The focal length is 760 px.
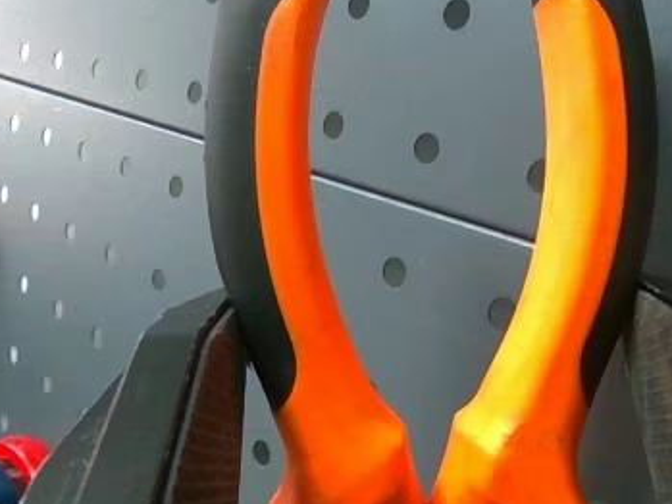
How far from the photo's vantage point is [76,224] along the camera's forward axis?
229 millimetres

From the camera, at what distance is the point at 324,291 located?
88 millimetres

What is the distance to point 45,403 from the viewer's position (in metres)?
0.237

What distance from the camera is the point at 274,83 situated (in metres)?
0.085

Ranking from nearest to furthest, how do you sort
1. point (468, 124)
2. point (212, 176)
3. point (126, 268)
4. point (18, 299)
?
point (212, 176)
point (468, 124)
point (126, 268)
point (18, 299)

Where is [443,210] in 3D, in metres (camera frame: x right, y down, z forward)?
(0.020, -0.008, 0.142)

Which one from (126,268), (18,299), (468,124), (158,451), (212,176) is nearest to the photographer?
(158,451)

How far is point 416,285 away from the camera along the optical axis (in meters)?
0.145

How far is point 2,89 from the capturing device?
0.269 m

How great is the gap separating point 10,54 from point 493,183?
20.1 cm

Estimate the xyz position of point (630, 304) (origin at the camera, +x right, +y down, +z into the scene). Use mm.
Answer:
(36, 6, 91)

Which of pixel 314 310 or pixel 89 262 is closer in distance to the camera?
pixel 314 310

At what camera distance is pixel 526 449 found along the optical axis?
8.4cm

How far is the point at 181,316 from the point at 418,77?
0.264 ft

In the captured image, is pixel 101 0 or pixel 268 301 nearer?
pixel 268 301

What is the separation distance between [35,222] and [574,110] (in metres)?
0.202

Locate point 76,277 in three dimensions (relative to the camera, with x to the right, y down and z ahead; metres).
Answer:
(-0.077, 0.008, 0.228)

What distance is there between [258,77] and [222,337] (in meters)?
0.029

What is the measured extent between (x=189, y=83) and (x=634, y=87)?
129 mm

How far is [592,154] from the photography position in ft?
0.290

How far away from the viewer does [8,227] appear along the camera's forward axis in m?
0.260

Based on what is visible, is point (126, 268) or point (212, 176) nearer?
point (212, 176)

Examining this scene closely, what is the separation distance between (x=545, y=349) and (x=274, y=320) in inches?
1.22
